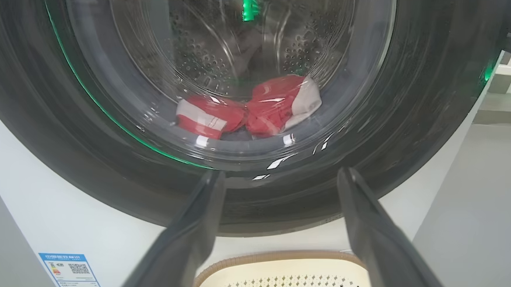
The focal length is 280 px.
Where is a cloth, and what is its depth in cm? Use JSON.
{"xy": [284, 102], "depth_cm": 38.6}
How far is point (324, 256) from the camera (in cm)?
46.3
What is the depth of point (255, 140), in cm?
37.3
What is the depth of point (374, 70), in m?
0.323
